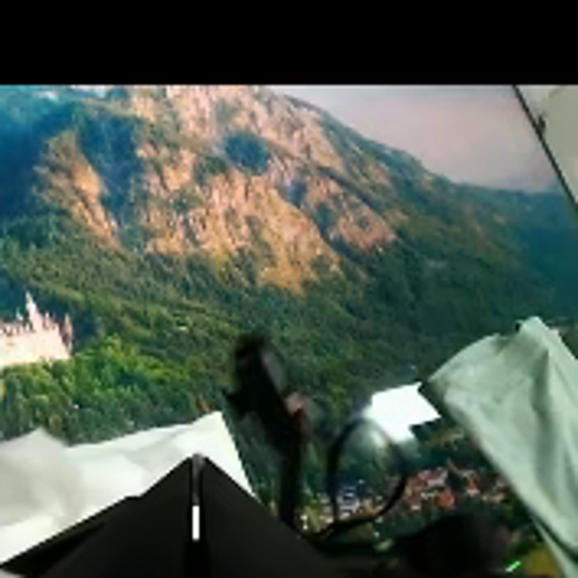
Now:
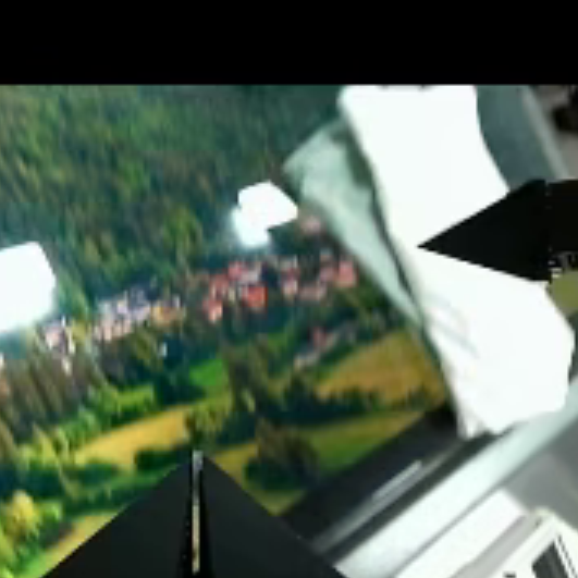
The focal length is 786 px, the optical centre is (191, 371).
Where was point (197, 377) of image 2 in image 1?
hidden
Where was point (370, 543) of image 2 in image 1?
out of view
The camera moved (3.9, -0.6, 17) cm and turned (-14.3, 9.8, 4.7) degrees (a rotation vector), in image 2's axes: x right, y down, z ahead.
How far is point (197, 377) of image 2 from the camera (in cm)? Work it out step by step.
Match in image 1: hidden, so can't triangulate
Depth by eye ≈ 56.8 cm
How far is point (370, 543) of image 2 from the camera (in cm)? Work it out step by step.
Match in image 1: out of view, so can't triangulate
Depth by eye ≈ 63.1 cm
